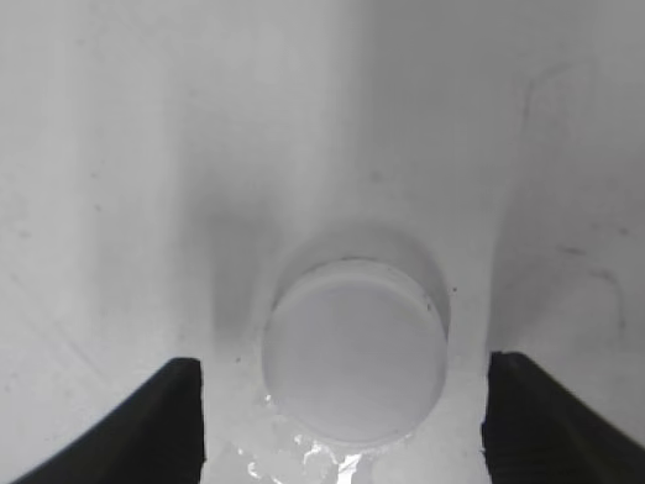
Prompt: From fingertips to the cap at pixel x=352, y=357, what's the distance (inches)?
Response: 0.4 in

